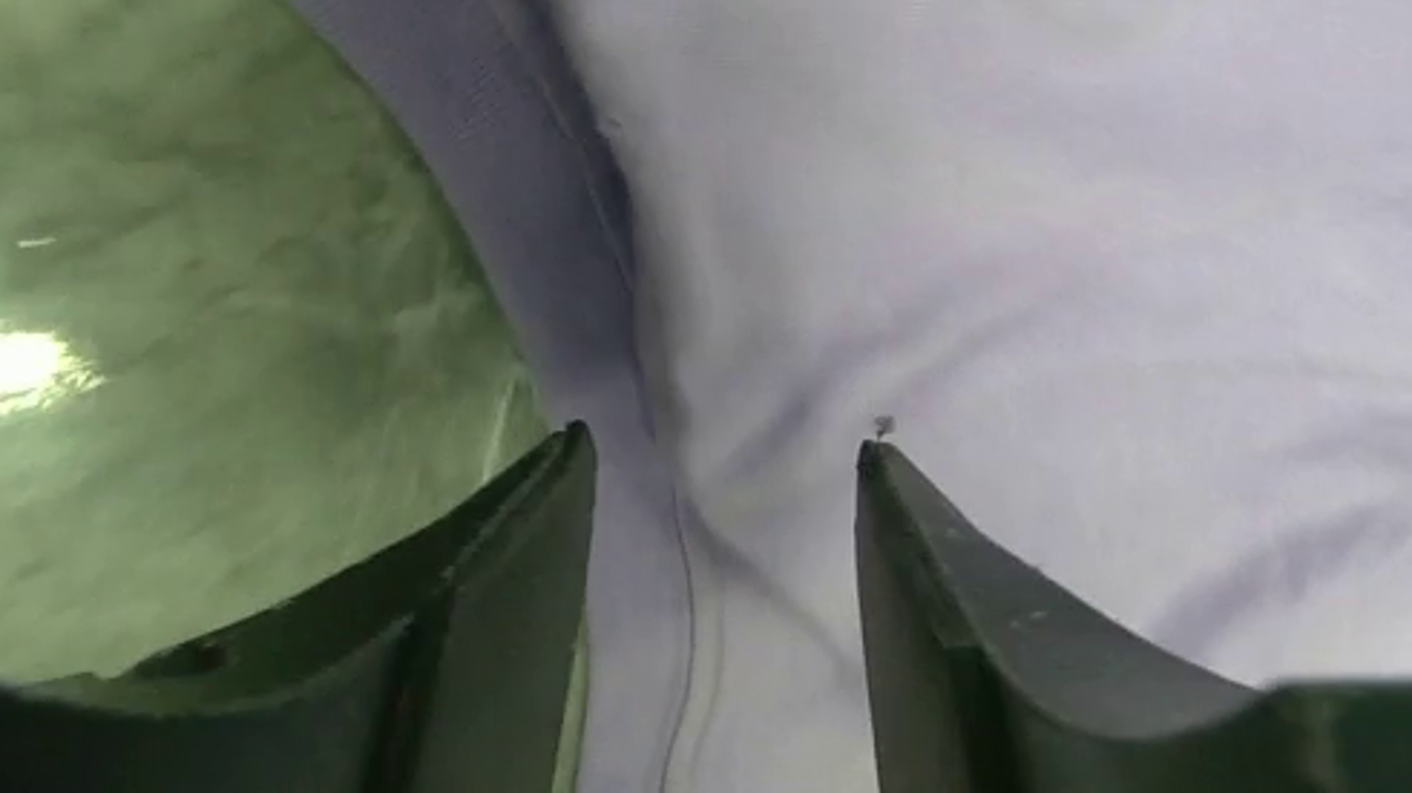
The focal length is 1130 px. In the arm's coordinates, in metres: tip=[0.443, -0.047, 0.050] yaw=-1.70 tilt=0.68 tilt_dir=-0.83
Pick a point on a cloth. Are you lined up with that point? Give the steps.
Cloth: pixel (1120, 113)
Where the gripper would land, going straight down: (637, 374)
Error right in the image ≈ 0.092 m
Error up in the image ≈ 0.033 m
Image right, in the arm's axes = (cos(yaw), sin(yaw)) = (cos(-1.70), sin(-1.70)) = (-0.129, -0.992)
Image up, in the arm's axes = (-sin(yaw), cos(yaw)) = (0.992, -0.129)
Move = error right × image right + error up × image up = 0.092 × (-0.129, -0.992) + 0.033 × (0.992, -0.129) = (0.021, -0.096) m
New position = tip + move = (0.443, -0.047) + (0.021, -0.096) = (0.464, -0.143) m
Distance to move = √(0.021² + (-0.096)²) = 0.098 m
Lined up (within 0.02 m)? 0.098 ≥ 0.02, so no
